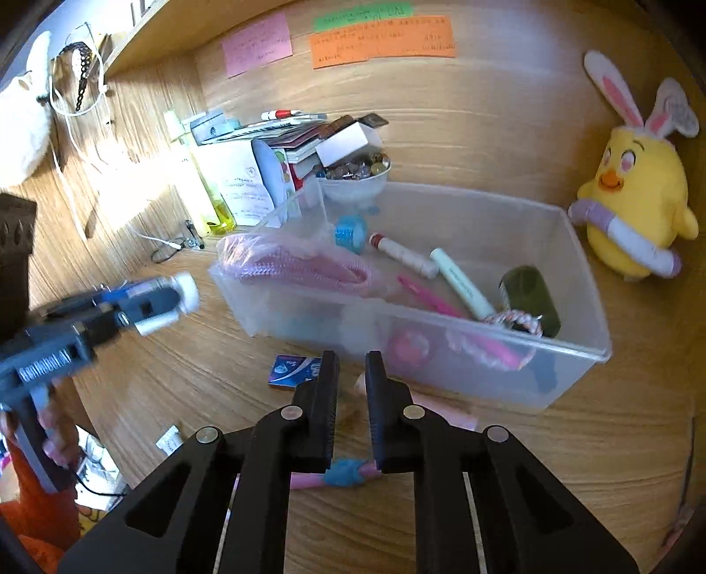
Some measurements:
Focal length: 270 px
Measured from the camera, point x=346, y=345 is 7.0 inches away.
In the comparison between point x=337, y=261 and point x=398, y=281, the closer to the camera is point x=337, y=261.
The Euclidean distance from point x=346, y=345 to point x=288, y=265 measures 2.6 inches.
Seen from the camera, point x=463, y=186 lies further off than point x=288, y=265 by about 8.0 inches.
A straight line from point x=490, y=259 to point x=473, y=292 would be 2.6 inches long.
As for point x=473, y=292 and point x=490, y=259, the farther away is point x=490, y=259.
